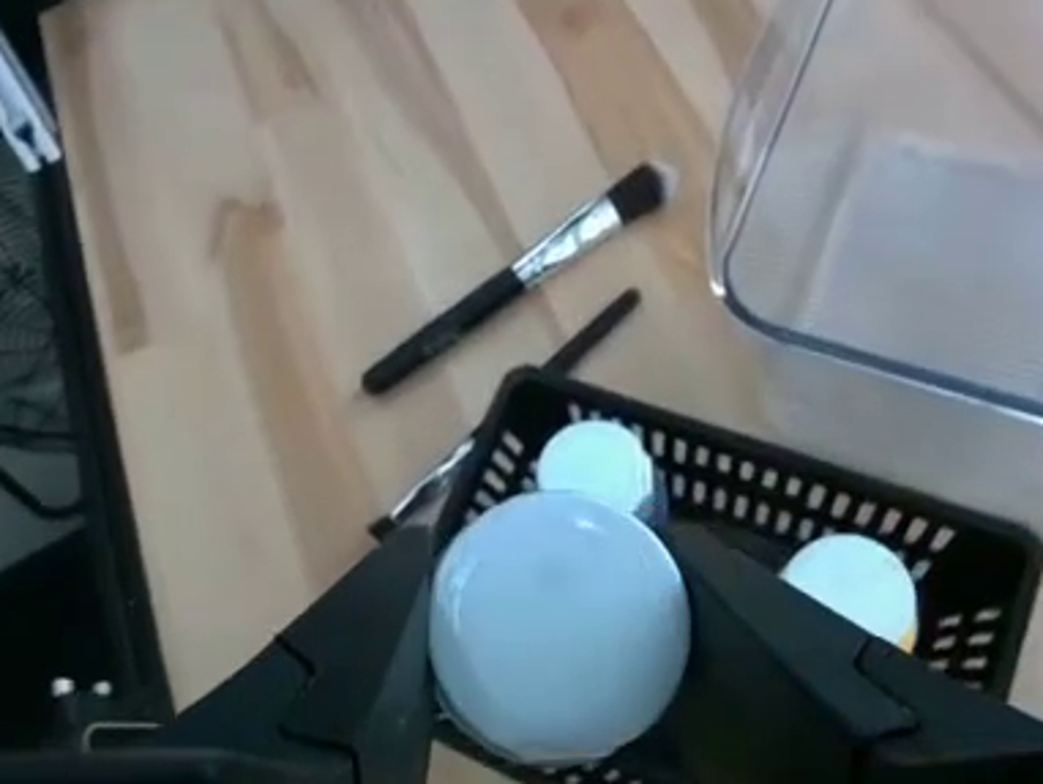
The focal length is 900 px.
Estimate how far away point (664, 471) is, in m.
0.284
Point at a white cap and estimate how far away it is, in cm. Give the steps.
Pixel: (555, 616)
Edge pixels: (559, 490), (559, 766)
Size in the image = 766 - 490 = 276 px
Actual size ≈ 2.8 cm
Distance = focal length * actual size / size in the image = 900 * 2.8 / 276 = 9.1 cm
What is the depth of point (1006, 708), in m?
0.063
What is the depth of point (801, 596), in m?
0.084
